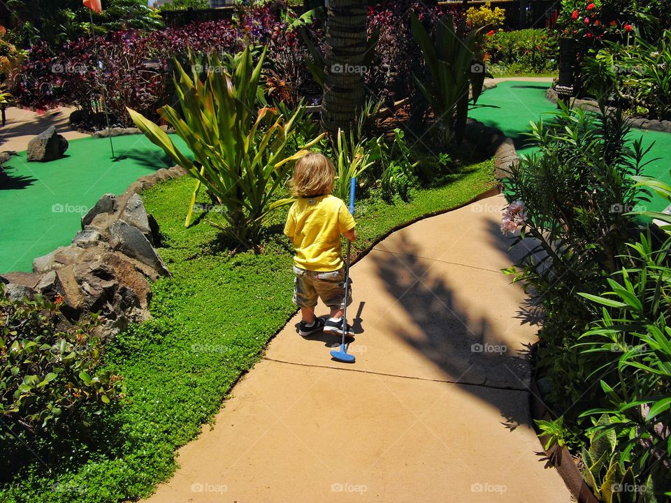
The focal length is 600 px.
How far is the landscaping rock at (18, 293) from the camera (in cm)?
422.7
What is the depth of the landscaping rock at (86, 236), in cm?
569.9
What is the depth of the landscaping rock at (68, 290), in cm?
441.4
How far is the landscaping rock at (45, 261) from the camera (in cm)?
547.3
